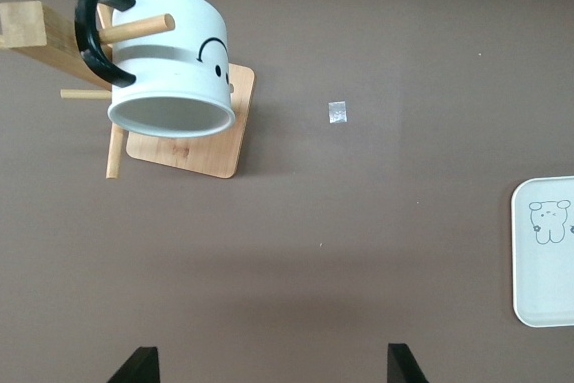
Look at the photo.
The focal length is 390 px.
### From the camera's angle, does the small scrap at x=338, y=112 head right if it's pushed at the cup at x=172, y=73?
no

### A person stands across from the camera looking straight at it. To that person, is the cup at x=172, y=73 on the left or right side of the small scrap at x=338, y=112?
right

### If the camera's far clipping plane were pulled steadily inward, which of the small scrap at x=338, y=112 or the cup at x=172, y=73 would get clipped first?
the small scrap

